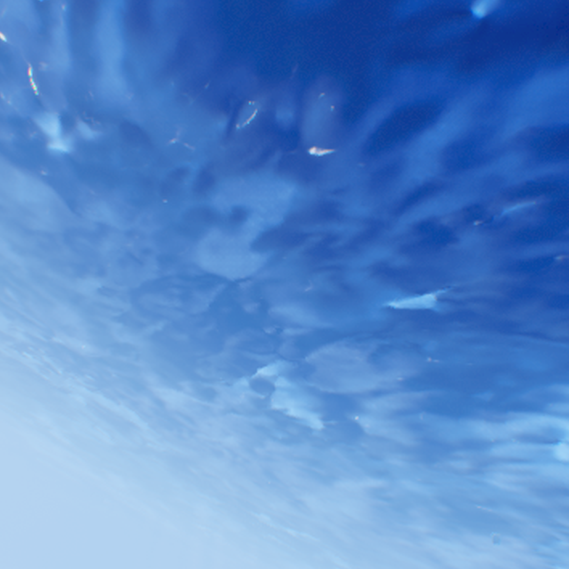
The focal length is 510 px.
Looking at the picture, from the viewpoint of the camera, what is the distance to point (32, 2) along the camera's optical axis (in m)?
8.16

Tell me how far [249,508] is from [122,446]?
980 cm

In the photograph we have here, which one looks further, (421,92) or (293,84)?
(293,84)

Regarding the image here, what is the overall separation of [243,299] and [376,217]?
16.2ft

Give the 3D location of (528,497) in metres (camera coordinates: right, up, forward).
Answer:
(7.23, -6.41, 15.59)

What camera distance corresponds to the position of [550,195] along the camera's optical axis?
24.5 feet

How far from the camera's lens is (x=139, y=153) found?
10.1m

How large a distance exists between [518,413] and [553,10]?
9.12 m

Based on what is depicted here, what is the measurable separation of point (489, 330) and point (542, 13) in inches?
235

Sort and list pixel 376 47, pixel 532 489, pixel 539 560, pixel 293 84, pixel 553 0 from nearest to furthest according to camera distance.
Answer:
1. pixel 553 0
2. pixel 376 47
3. pixel 293 84
4. pixel 532 489
5. pixel 539 560

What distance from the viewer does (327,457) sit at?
782 inches

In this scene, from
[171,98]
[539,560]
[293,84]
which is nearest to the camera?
[293,84]

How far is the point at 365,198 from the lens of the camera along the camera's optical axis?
8.77m

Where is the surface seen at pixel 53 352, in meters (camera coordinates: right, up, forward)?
(-10.87, -3.23, 23.41)

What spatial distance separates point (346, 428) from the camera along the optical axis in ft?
55.3

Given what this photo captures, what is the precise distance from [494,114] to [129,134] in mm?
6362

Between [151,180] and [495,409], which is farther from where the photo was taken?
[495,409]

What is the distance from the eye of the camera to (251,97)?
8.03 m

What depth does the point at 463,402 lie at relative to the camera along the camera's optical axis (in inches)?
501

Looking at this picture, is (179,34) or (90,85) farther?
(90,85)

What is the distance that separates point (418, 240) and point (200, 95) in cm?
439

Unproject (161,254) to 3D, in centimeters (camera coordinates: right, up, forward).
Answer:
(-311, 72, 1273)

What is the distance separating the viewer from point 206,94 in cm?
830
